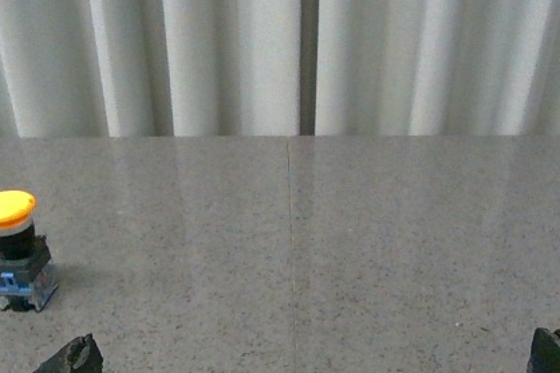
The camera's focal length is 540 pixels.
* **tool tip to the yellow button at 15,251 (centimeters):** 29.2
